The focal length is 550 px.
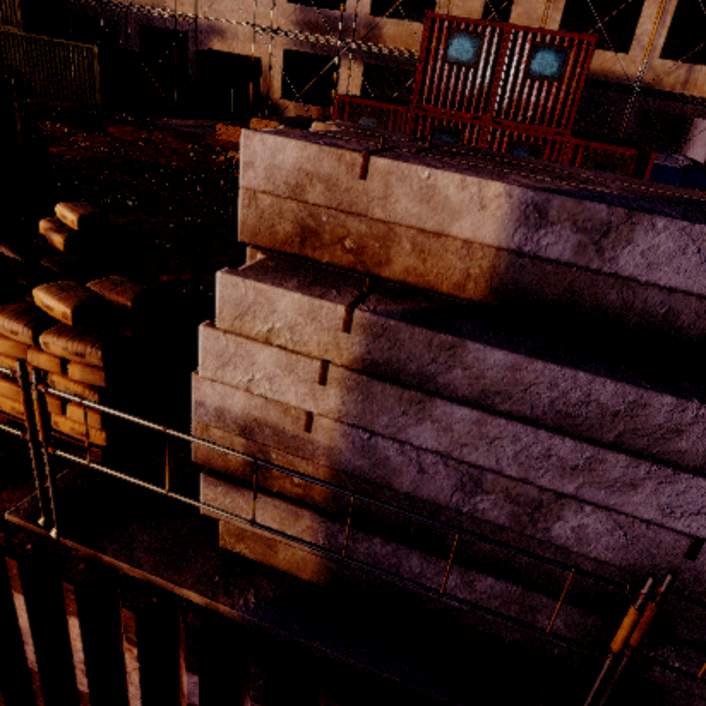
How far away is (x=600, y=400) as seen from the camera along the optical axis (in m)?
2.80

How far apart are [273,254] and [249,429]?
47.2 inches

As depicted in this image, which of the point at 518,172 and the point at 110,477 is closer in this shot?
the point at 518,172

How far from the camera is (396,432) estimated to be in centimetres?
332

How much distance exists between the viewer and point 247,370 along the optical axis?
355 centimetres

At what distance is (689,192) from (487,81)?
13.6 metres

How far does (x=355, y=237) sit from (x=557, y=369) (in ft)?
5.14

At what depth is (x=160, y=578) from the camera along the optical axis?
404cm

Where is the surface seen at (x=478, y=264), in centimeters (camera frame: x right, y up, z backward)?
(80, 56, -337)

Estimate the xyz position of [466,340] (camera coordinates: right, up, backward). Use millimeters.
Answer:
(630, 74, -2951)

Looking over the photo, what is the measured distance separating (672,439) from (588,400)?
0.46 metres

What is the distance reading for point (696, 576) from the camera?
297 centimetres

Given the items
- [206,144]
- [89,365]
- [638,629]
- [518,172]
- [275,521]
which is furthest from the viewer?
[206,144]

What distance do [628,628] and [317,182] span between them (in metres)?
3.12

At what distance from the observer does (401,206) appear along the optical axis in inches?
133

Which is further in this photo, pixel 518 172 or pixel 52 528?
pixel 52 528

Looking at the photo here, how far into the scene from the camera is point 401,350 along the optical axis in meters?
3.11

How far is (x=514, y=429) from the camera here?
3.02 m

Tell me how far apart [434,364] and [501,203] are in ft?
3.40

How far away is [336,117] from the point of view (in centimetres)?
1773

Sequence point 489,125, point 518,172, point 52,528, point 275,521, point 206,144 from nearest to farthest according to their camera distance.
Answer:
point 518,172
point 275,521
point 52,528
point 489,125
point 206,144

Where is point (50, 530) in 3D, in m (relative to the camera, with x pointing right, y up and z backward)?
(-2.25, -1.33, -4.32)
